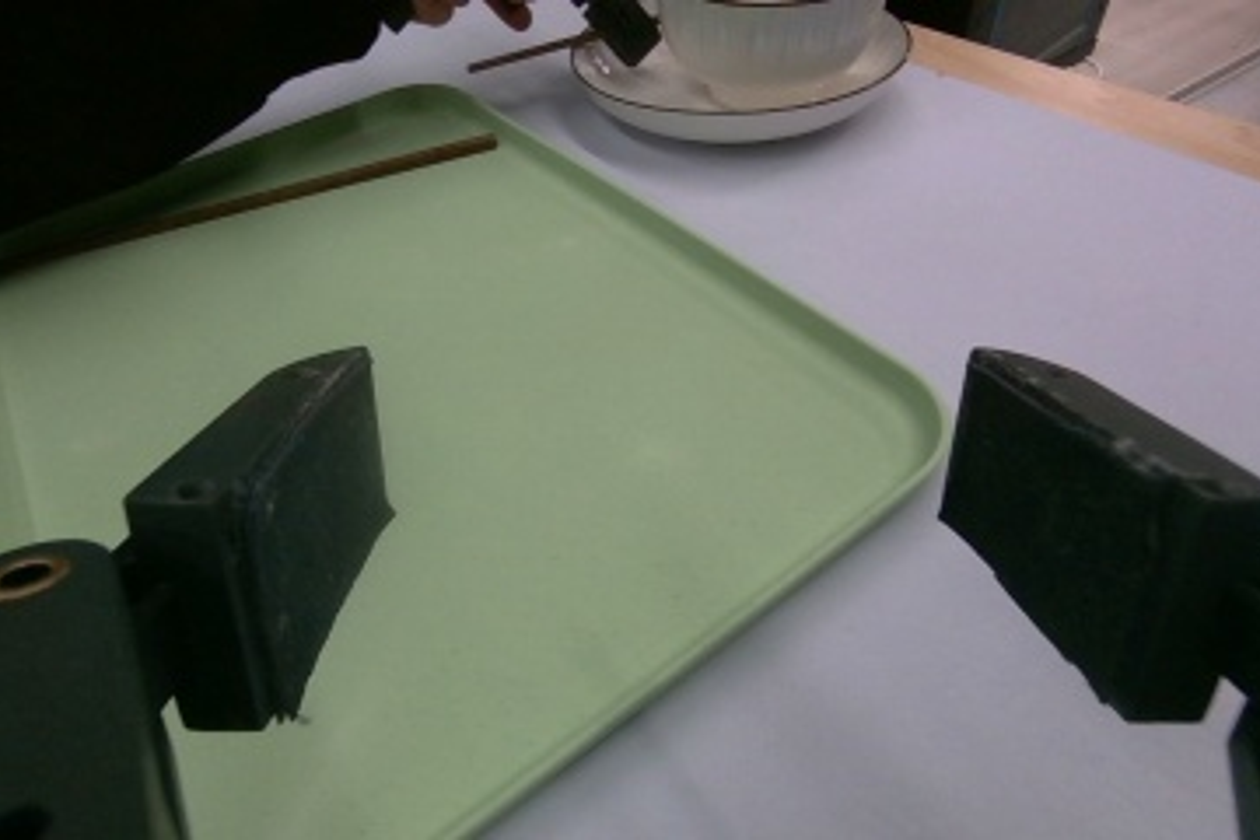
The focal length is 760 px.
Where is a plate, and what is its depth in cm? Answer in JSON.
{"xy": [701, 113], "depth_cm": 35.9}
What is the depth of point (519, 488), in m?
0.24
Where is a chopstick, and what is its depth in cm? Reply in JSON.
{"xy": [481, 145], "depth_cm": 40.0}
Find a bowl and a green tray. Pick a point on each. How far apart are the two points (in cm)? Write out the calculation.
Bowl: at (757, 47), depth ≈ 39.2 cm
Green tray: at (656, 439), depth ≈ 25.3 cm
Offset across the image ≈ 20.8 cm
Depth offset = 39.2 − 25.3 = 13.9 cm
Total distance = √(offset across the image² + depth offset²) = √(20.8² + 13.9²) = 25.0 cm
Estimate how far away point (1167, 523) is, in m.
0.07
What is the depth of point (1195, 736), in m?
0.18
